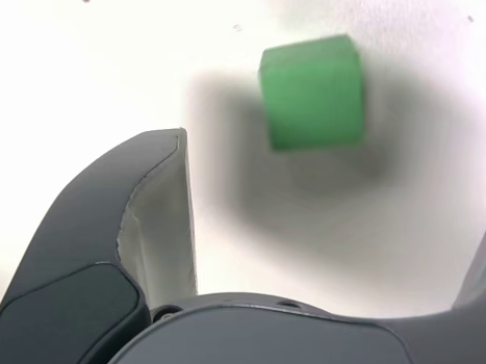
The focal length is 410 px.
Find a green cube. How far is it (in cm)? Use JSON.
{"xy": [312, 93], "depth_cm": 16.9}
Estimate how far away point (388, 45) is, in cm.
19.0
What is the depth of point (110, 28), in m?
0.21
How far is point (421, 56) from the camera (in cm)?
18.9
